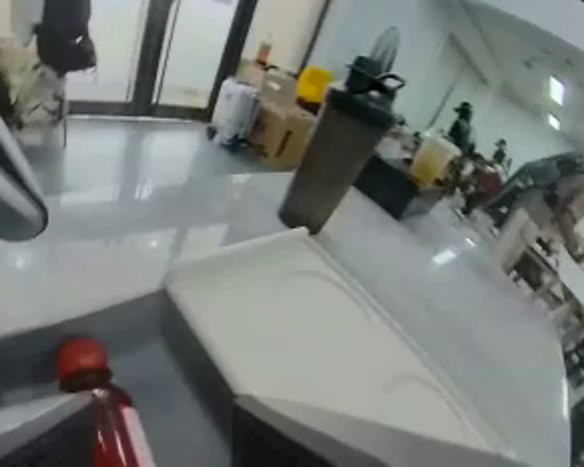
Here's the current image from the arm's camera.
From the camera's point of view, which is nearer: the box at (318, 325) or the point at (420, 49)?

The box at (318, 325).

From the camera's point of view, which is nearer: the point at (17, 221) or the point at (324, 215)?

The point at (17, 221).

From the camera's point of view, which is nearer: the point at (39, 35) or the point at (241, 261)?

The point at (241, 261).

